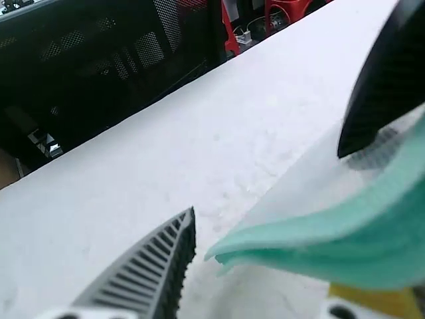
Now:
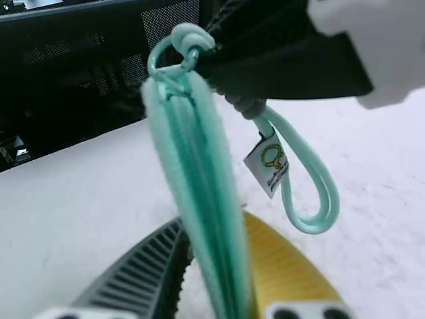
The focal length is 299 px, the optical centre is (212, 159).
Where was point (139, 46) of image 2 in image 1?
[152, 25]
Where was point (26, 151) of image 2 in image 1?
[58, 146]
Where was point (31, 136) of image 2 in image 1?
[61, 132]
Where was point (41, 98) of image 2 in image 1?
[64, 91]
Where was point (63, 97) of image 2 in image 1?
[85, 87]
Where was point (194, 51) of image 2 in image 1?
moved
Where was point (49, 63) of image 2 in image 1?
[65, 54]
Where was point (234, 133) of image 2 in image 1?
[260, 104]
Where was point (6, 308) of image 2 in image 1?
[54, 300]
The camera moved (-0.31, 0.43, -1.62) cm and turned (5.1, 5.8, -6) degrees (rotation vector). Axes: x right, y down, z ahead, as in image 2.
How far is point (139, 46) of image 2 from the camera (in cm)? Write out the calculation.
In image 1: (152, 25)
Lens distortion: small
Corrected for the turn = (152, 25) rotated by (-5.1, -5.8, 6) degrees = (136, 46)
Disparity in x = 136 - 139 = -3 px, too small to triangulate
Depth: about 56.4 cm
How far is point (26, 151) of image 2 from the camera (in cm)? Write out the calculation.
In image 1: (58, 146)
Lens distortion: small
Corrected for the turn = (58, 146) rotated by (-5.1, -5.8, 6) degrees = (19, 154)
Disparity in x = 19 - 26 = -7 px, too small to triangulate
Depth: about 64.6 cm
